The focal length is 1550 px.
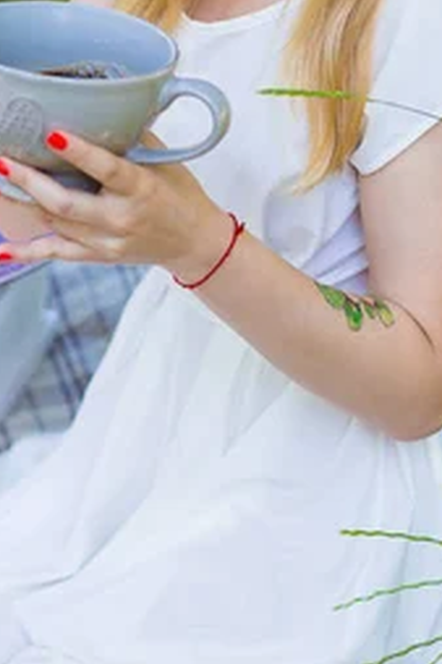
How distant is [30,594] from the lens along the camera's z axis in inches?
77.2

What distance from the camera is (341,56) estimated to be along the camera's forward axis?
167 cm

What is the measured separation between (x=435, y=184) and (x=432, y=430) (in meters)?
0.27

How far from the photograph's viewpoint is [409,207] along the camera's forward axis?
1.64m

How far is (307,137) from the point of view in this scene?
5.67ft

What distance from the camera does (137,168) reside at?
128cm

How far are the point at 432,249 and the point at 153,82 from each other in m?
0.47

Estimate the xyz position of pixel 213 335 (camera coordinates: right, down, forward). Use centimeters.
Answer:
(-1, 0, 190)

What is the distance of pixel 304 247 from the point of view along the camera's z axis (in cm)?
179

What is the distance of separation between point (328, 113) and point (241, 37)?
0.17 m

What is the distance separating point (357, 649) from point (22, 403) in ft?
3.33

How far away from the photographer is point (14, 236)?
1.90 metres

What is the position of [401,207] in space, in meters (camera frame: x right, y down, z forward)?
(0.19, -0.13, 1.65)

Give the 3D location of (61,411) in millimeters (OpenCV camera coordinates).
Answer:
(-270, 134, 2646)

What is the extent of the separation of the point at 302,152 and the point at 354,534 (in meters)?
0.42

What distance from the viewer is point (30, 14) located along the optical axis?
1.41 meters

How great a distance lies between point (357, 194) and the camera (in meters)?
1.77

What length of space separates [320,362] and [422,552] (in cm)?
43
